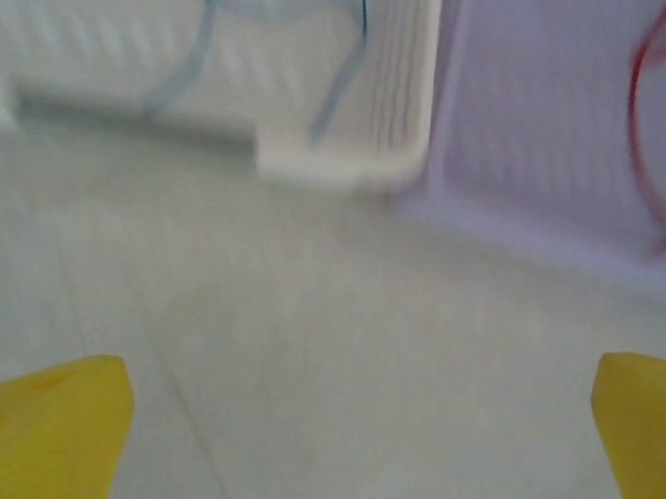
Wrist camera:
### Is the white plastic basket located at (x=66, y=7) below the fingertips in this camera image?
No.

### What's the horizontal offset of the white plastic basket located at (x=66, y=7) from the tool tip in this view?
0.144 metres left.

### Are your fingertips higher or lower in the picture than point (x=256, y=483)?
Higher.

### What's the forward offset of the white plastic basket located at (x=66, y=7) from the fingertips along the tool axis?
Approximately 0.200 metres.

